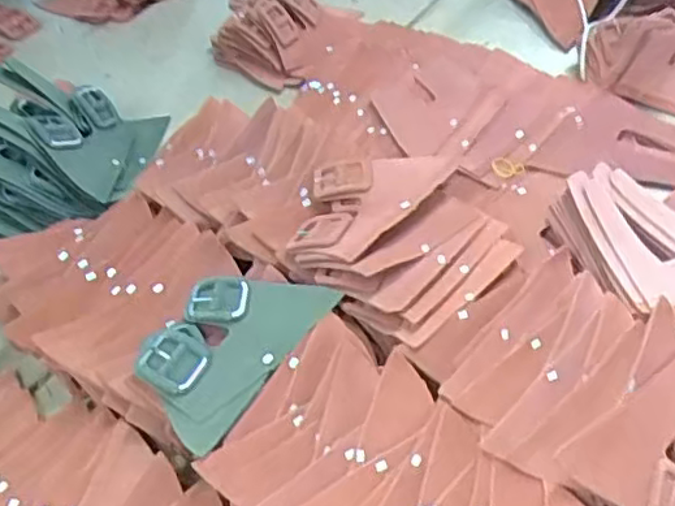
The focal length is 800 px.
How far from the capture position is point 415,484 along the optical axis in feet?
1.820

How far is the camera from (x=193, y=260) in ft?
2.162

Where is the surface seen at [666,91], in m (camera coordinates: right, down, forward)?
(0.360, -0.177, 0.884)

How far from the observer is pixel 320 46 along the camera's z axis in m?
0.929

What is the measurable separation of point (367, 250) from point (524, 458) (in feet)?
0.624

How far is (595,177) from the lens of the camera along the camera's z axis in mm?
754

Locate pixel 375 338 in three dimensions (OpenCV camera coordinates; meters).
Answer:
(0.029, 0.067, 0.629)

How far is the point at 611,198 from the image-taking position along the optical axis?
74.4 cm

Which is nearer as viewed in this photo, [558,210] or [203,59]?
[558,210]

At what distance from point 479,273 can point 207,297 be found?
22.6cm

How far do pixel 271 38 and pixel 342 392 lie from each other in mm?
484

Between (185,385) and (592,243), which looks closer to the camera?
(185,385)

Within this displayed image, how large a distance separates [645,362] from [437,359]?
6.00 inches

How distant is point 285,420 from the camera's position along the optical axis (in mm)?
579

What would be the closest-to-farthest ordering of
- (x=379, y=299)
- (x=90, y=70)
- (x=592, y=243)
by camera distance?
(x=379, y=299), (x=592, y=243), (x=90, y=70)

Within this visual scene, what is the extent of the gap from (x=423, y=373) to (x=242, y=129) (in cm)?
31.2

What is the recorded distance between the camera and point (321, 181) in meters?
0.701

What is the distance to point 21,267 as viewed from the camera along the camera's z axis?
26.04 inches

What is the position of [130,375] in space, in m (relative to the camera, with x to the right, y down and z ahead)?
(-0.157, 0.093, 0.603)

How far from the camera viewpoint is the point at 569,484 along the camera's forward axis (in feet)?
1.882

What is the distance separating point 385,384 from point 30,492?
0.881 ft

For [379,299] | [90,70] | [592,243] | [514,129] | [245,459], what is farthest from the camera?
[90,70]

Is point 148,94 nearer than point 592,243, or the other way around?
point 592,243
